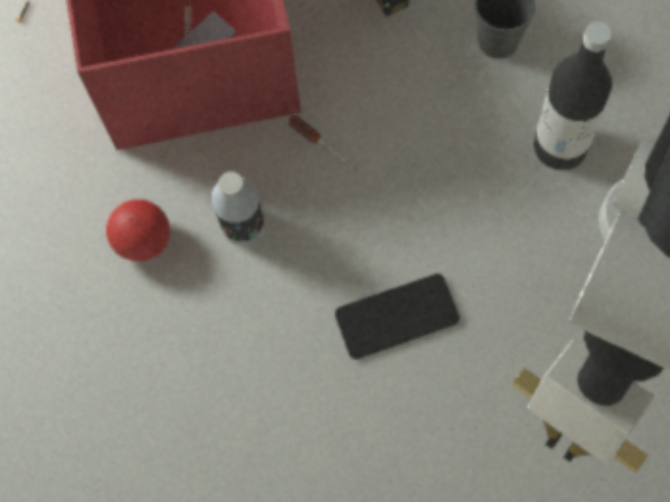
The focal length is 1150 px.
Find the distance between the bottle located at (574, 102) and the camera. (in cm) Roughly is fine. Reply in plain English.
About 139 cm from the camera.
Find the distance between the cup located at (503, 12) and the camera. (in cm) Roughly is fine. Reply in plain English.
About 162 cm from the camera.
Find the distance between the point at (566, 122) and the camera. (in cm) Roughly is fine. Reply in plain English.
About 144 cm from the camera.
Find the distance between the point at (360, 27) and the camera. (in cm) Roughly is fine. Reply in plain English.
About 166 cm from the camera.
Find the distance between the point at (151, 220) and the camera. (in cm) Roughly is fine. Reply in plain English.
About 149 cm from the camera.
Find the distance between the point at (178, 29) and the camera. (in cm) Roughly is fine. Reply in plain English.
About 166 cm from the camera.
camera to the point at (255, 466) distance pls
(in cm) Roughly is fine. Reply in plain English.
It's about 144 cm away.
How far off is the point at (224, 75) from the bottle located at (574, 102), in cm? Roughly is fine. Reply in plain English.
Estimated: 45 cm.
